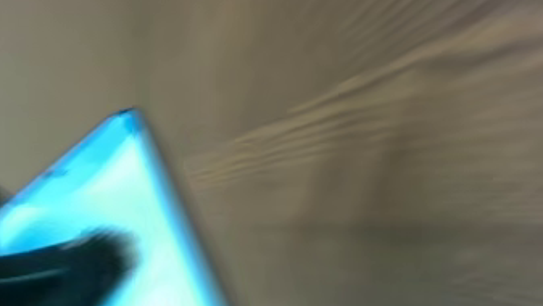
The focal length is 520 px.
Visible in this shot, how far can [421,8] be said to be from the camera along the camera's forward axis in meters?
0.23

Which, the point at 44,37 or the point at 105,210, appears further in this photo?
the point at 44,37

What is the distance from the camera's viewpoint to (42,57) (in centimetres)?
82.1

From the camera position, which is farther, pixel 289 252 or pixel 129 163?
pixel 289 252

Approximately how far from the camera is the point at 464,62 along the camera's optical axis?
21.1 cm

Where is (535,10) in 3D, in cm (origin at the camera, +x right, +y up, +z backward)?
(8.6, 4.6, -18.3)

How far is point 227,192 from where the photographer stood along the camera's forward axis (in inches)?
18.56

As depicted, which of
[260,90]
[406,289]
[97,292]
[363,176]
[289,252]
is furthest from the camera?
[260,90]

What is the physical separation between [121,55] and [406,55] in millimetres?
712

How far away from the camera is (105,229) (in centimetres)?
14.3

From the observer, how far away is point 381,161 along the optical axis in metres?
0.26

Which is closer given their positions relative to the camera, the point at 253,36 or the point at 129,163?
the point at 129,163

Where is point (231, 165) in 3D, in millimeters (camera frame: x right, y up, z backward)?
(-36, -11, -461)

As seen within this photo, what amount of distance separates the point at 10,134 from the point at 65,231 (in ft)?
2.38

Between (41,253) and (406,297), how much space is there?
0.17 metres

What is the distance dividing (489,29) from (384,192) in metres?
0.09

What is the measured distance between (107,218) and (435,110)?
144 mm

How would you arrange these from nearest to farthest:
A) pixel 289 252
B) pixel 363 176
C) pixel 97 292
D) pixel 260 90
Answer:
pixel 97 292, pixel 363 176, pixel 289 252, pixel 260 90

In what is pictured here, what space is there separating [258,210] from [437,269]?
0.647ft

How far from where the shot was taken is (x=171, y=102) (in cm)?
66.9

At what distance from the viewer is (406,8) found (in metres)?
0.24

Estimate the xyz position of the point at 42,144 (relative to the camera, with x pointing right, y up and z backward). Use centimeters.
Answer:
(-36.1, 1.4, -80.0)

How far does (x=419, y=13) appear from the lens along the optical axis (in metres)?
0.24
